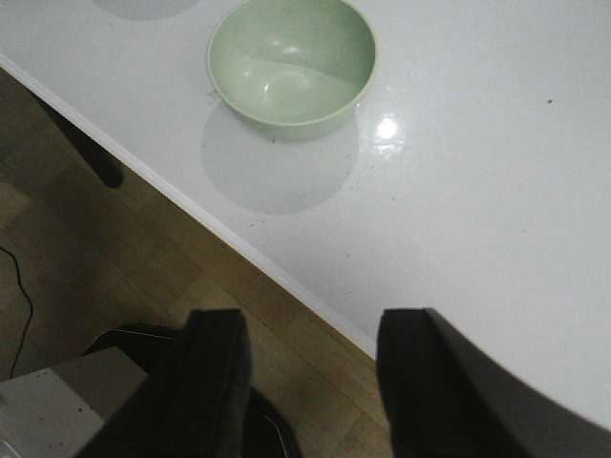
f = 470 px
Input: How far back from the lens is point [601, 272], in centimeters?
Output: 36.0
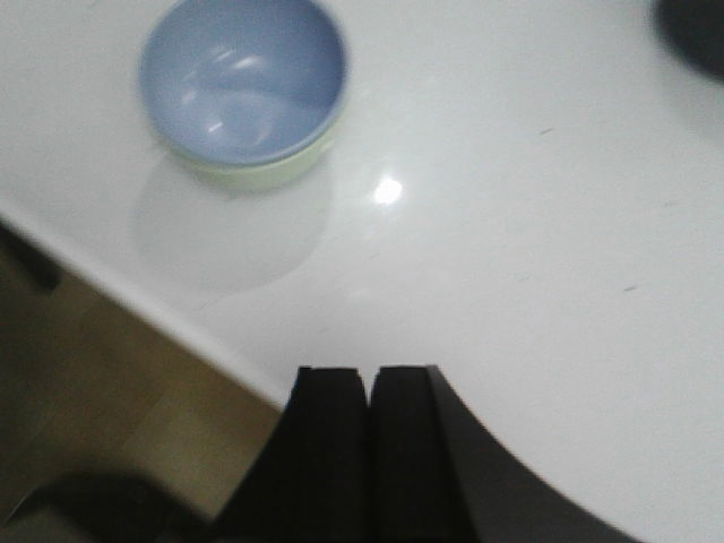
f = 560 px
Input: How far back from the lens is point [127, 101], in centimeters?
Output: 44.0
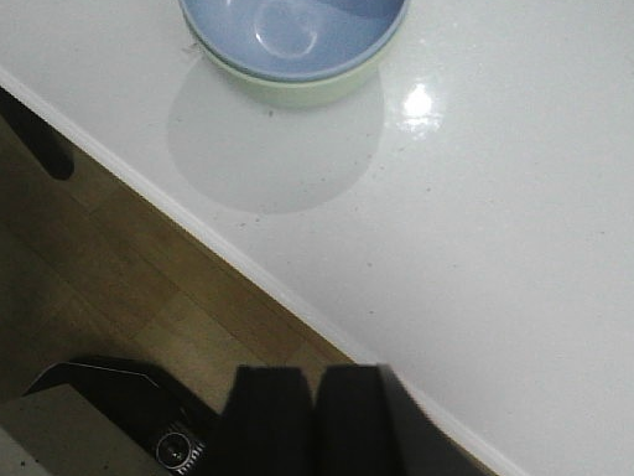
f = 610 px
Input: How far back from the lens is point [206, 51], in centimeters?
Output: 35.1
